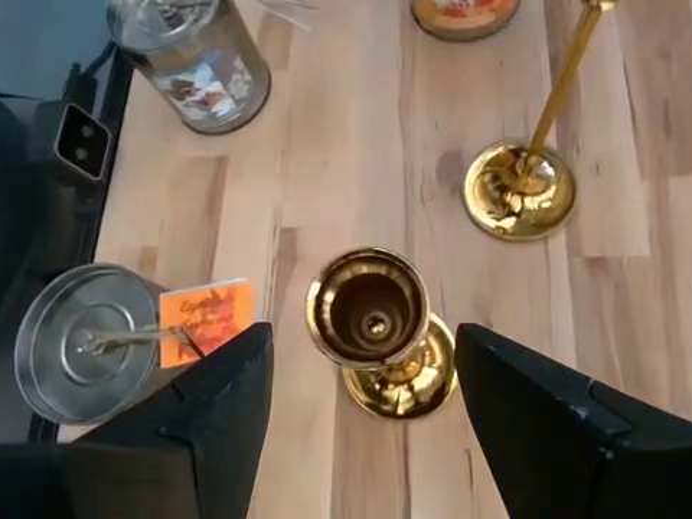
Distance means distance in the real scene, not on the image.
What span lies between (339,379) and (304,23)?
269mm

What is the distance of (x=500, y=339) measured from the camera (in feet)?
0.314

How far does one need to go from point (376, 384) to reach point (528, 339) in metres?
0.089

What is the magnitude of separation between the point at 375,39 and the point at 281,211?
148mm

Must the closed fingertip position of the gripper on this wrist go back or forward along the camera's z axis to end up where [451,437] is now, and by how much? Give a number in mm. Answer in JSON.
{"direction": "forward", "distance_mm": 148}

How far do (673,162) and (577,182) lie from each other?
0.055 meters

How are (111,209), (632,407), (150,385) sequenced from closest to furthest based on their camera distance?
(632,407) → (150,385) → (111,209)

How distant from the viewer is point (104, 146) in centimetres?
33.8

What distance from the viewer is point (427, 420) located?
0.263 m

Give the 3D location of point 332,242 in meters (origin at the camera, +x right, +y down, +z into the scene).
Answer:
(-0.009, -0.011, 0.303)

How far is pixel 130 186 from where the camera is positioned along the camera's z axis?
34.3 centimetres

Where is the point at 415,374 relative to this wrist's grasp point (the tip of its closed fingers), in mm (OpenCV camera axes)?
(33, 47, 159)

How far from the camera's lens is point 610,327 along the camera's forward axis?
0.261 metres

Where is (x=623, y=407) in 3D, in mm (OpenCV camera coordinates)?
(39, 21, 67)

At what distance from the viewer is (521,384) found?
78 millimetres

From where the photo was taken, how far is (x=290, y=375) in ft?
0.928

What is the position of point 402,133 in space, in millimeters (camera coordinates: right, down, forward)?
(38, -85, 317)

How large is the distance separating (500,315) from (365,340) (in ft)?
0.551

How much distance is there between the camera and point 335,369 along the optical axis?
0.916 feet

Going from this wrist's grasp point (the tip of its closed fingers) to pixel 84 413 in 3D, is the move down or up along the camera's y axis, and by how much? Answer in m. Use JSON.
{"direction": "down", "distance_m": 0.050}

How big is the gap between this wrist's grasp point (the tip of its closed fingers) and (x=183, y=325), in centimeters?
13.2

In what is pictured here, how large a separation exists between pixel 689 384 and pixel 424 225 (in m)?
0.163

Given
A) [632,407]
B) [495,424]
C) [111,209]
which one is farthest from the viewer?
[111,209]

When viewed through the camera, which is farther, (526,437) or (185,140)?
(185,140)

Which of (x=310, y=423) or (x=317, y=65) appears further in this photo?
(x=317, y=65)

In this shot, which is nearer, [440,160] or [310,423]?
[310,423]

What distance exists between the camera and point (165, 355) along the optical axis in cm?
20.9
